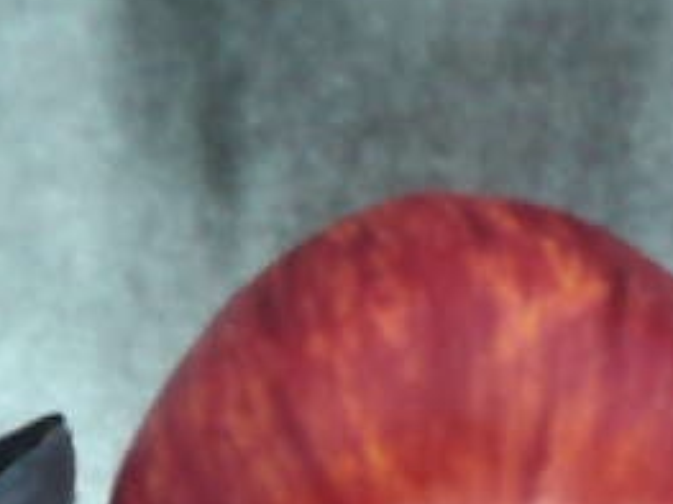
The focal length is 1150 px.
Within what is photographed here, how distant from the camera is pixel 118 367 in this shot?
168mm

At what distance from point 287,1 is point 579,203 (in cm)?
4.7

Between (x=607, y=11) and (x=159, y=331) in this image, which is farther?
(x=159, y=331)

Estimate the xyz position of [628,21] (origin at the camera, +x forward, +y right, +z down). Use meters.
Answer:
(0.144, 0.037, -0.030)

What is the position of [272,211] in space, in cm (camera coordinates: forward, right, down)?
(15.9, -0.9, -0.6)

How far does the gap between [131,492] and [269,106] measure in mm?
63

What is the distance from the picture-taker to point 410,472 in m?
0.095

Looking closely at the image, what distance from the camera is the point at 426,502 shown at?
9.5cm

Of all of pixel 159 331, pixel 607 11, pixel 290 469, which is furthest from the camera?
pixel 159 331

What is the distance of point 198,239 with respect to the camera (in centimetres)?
16.1

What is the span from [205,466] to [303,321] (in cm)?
1.5

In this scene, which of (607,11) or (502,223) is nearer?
(502,223)

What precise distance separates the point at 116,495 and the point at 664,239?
79mm

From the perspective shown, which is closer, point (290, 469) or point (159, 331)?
point (290, 469)

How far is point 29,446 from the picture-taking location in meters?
0.122

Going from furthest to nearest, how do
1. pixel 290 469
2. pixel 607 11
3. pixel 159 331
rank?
pixel 159 331
pixel 607 11
pixel 290 469

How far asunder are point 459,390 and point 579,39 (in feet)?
0.221

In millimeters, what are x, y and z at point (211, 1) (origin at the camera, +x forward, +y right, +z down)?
(152, -16, -33)

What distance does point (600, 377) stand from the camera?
96mm

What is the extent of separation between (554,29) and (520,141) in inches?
0.61

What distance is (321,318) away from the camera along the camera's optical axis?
10.2 cm

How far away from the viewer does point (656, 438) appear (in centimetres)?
9.5

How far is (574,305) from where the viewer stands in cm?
9.9
